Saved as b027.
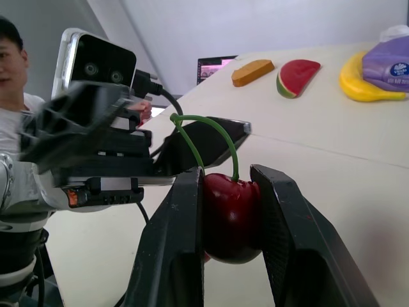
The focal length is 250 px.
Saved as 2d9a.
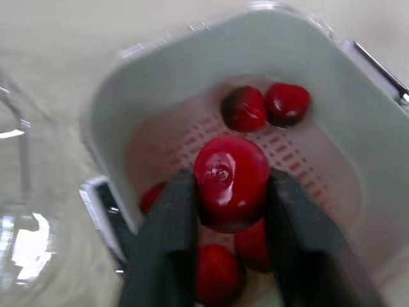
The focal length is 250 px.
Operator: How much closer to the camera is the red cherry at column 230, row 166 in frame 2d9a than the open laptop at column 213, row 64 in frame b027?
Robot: 1002 millimetres.
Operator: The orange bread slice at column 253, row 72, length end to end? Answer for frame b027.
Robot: About 114 millimetres.
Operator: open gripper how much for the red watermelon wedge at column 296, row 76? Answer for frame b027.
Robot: About 67 millimetres.
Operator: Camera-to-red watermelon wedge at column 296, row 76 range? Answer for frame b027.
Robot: About 531 millimetres.
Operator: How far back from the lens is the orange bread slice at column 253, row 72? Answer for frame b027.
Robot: About 651 millimetres.
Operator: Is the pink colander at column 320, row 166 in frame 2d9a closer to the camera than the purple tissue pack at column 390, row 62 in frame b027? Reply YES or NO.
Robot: YES.
